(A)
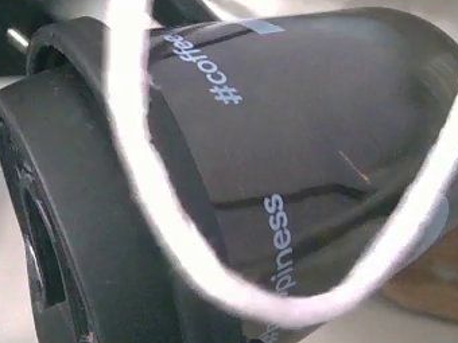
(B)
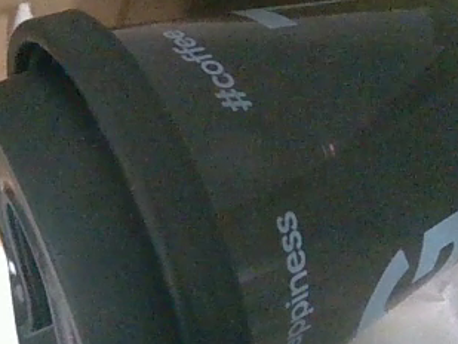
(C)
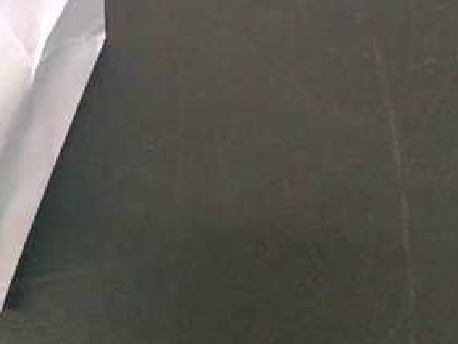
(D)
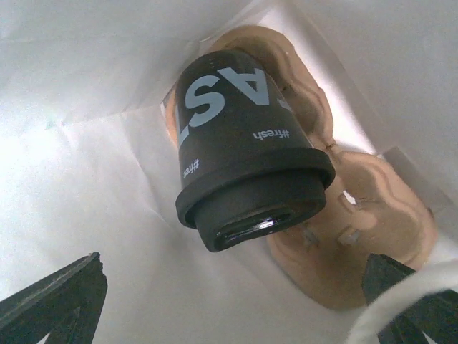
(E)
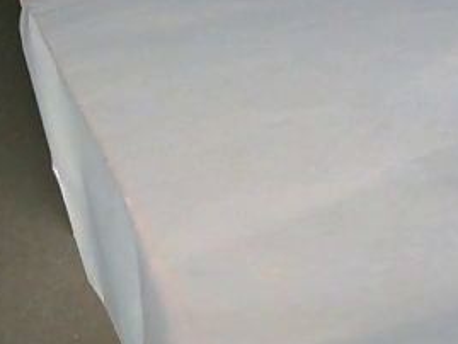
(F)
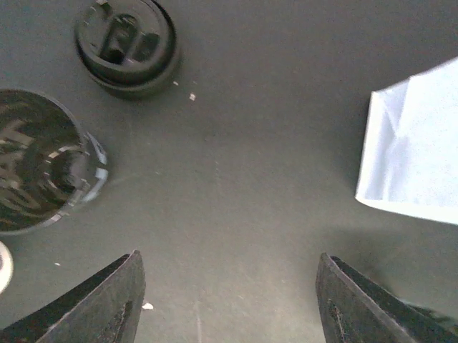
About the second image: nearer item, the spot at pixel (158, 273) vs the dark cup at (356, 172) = The spot at pixel (158, 273)
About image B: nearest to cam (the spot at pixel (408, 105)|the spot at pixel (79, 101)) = The spot at pixel (79, 101)
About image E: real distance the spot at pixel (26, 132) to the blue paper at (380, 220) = 19.3 cm
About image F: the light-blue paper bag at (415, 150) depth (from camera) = 21.2 cm
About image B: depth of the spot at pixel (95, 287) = 8.0 cm
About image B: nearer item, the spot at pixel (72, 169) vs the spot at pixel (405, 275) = The spot at pixel (72, 169)
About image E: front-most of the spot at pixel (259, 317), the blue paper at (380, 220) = The spot at pixel (259, 317)
